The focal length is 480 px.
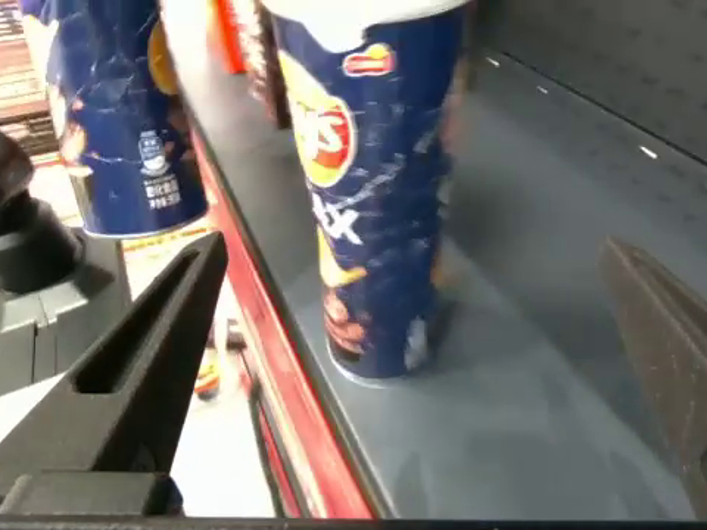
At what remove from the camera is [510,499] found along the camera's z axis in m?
0.24

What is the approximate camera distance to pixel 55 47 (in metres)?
0.21

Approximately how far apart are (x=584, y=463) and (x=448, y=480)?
0.07m

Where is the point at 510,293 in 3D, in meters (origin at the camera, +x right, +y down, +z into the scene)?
(0.109, 0.020, 0.329)

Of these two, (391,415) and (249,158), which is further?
(249,158)

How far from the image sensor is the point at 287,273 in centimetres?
35.1

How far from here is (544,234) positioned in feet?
1.21

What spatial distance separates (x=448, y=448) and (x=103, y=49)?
0.835ft

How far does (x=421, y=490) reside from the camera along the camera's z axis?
0.792 ft

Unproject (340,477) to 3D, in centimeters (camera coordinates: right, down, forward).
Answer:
(-0.6, 11.4, 25.8)

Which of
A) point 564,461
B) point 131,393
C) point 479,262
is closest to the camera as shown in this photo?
point 131,393

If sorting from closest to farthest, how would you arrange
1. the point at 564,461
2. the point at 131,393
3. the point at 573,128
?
the point at 131,393 → the point at 564,461 → the point at 573,128

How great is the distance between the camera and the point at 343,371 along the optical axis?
0.29 m

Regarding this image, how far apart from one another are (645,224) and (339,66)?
1.049 ft

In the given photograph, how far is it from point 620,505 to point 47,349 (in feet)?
1.56

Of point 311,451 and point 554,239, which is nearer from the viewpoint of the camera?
point 311,451

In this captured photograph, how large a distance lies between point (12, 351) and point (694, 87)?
609 millimetres

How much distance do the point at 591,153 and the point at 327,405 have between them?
12.73 inches

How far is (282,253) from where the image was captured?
1.197 feet

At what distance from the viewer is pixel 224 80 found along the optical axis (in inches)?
22.83

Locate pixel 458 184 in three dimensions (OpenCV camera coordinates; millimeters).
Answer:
(92, -70, 414)

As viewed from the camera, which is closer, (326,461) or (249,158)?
(326,461)

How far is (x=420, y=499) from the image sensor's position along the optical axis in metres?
0.24
